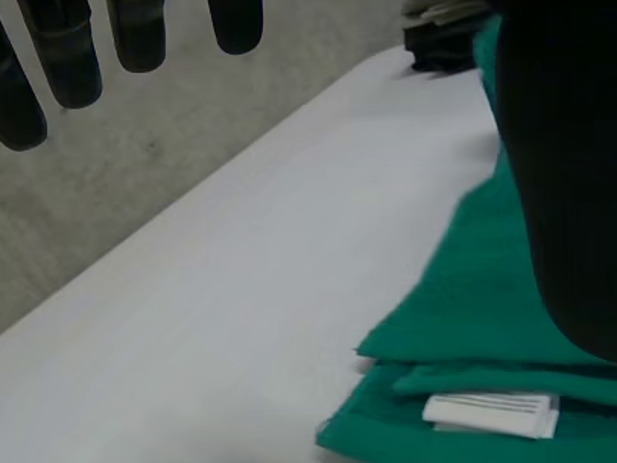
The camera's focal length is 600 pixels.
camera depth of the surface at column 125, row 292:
56.0 centimeters
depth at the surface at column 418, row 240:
39.5 centimeters
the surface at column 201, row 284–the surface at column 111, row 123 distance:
33.5 centimeters
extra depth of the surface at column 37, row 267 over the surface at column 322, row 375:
35.1 centimeters
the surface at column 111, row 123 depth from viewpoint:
72.8 centimeters
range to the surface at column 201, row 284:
48.9 centimeters
